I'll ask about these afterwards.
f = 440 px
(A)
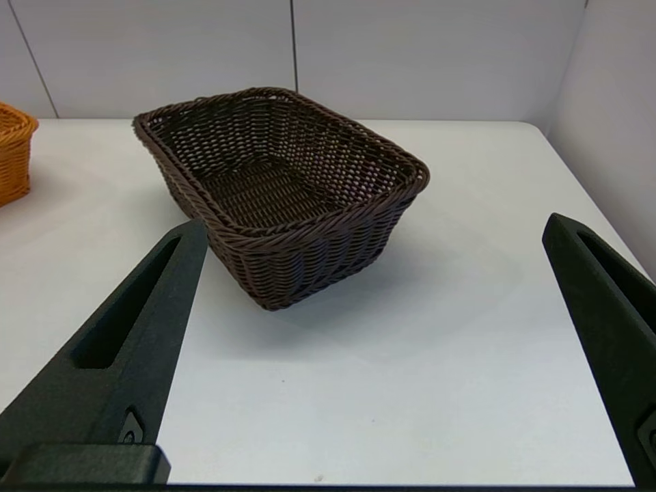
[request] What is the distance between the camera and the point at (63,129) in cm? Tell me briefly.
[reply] Roughly 66.5 centimetres.
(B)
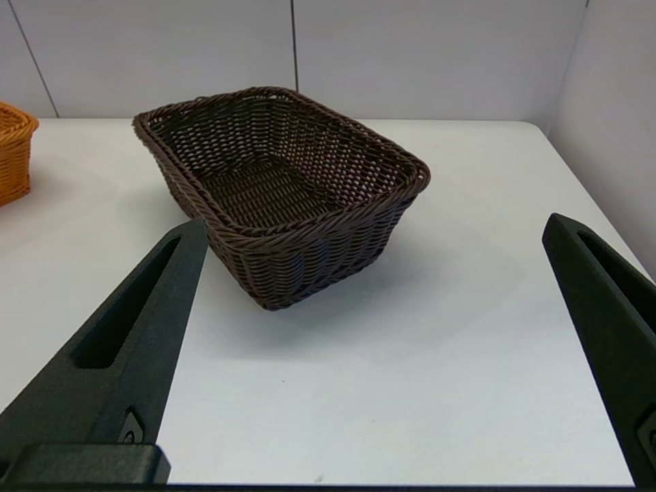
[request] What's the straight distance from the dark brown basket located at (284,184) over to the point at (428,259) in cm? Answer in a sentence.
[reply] I get 19.1 centimetres.
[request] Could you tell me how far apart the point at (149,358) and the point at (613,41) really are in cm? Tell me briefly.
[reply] 59.5 centimetres or so.
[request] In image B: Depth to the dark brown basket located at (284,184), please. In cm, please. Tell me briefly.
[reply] Somewhere near 50.6 centimetres.
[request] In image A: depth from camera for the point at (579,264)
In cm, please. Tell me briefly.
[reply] About 10.4 centimetres.
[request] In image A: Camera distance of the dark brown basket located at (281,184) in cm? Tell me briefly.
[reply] Estimated at 50.5 centimetres.
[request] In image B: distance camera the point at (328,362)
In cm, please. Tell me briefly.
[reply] 32.3 centimetres from the camera.
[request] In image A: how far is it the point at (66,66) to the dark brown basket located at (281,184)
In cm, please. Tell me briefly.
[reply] Around 40.8 centimetres, point to point.
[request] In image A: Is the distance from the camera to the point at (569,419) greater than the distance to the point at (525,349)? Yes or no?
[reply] No
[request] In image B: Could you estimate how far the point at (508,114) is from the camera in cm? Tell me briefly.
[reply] Approximately 64.2 centimetres.
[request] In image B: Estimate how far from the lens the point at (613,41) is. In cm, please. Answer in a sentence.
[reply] The point at (613,41) sits about 49.0 centimetres away.
